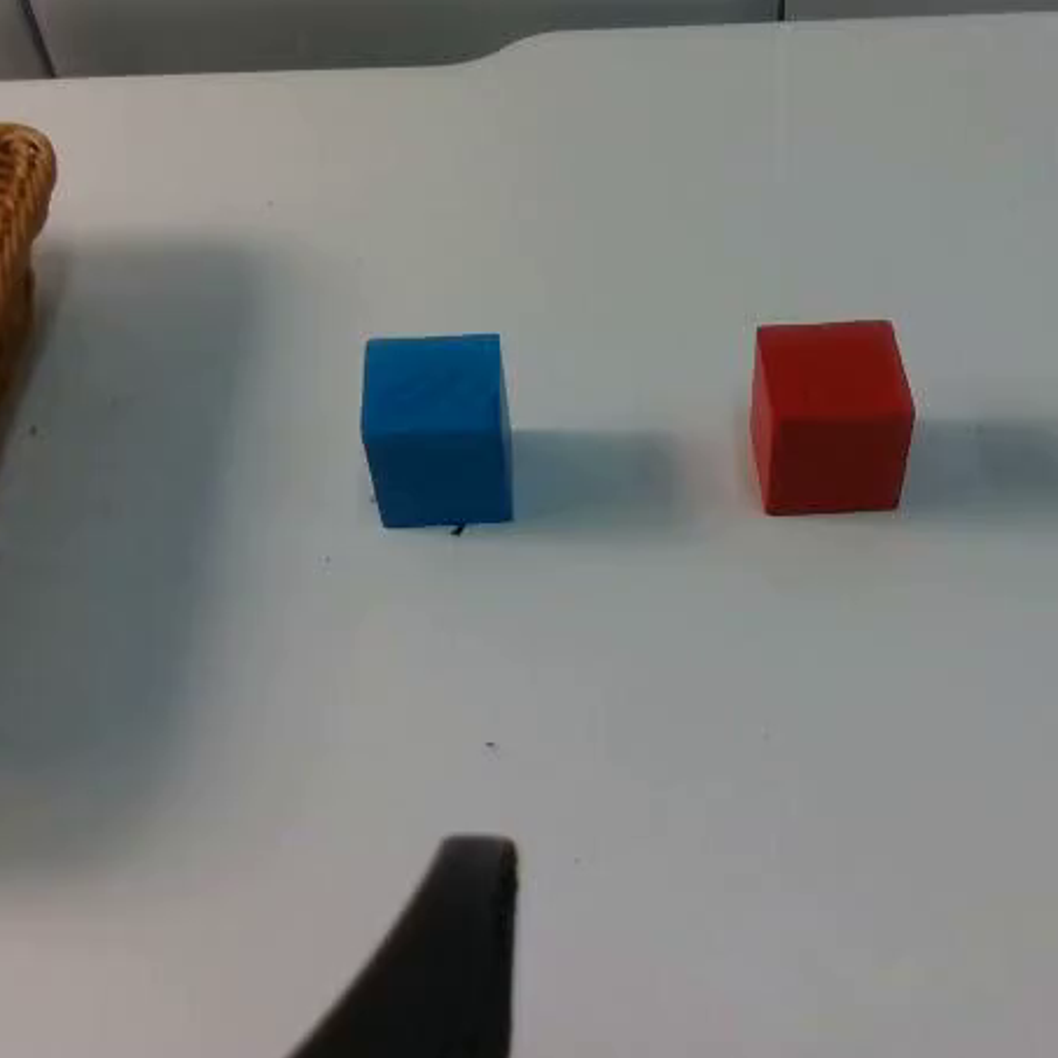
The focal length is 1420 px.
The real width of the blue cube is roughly 5 cm.
